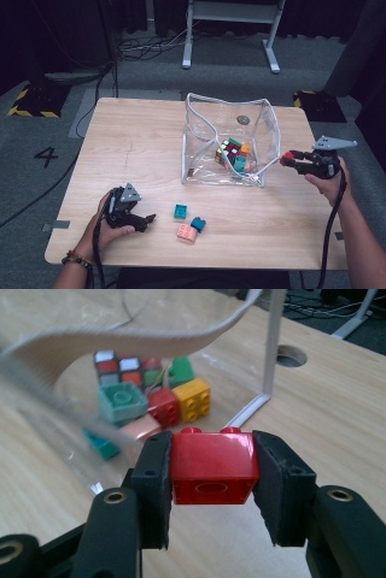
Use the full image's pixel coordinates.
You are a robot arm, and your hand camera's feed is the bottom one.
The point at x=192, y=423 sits 26.3cm from the camera.
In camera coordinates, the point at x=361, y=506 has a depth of 6.2cm.
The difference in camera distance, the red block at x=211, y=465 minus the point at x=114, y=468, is -13.7cm.
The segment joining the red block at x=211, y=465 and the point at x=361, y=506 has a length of 4.5cm.
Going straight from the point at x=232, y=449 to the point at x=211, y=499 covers 2.1cm.
